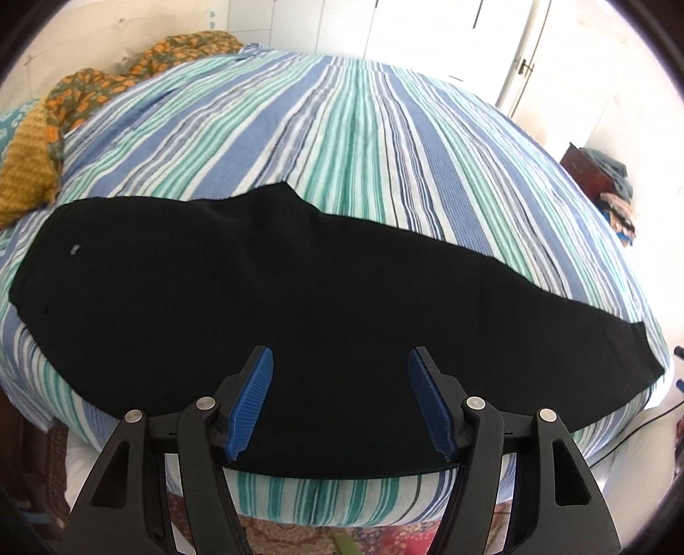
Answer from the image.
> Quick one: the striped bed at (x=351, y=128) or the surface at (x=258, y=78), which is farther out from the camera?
The surface at (x=258, y=78).
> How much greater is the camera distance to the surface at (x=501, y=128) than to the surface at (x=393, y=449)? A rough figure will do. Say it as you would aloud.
Five hundred ninety-seven millimetres.
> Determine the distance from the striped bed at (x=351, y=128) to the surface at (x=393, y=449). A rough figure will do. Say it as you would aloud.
Four hundred eighty-three millimetres.
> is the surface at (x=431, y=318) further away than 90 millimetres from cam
Yes.
